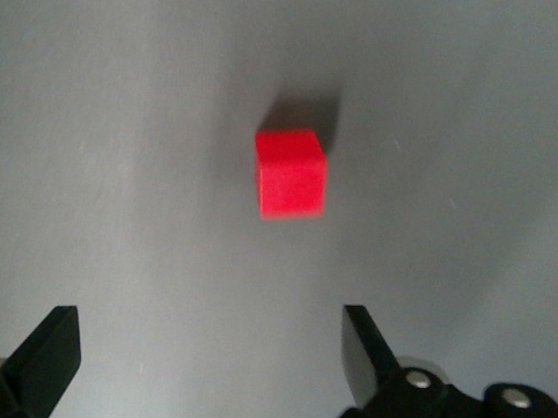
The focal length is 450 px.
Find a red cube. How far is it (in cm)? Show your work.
Position in the image: (291, 161)
Endpoints: (290, 130), (292, 217)
Size in the image = √((292 − 290)² + (217 − 130)²) = 87 px
Actual size ≈ 5.0 cm
Depth = focal length × actual size / size in the image = 450 × 5.0 / 87 = 25.9 cm
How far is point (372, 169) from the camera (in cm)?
28.3
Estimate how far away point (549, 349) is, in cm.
37.1
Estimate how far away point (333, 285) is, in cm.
32.8
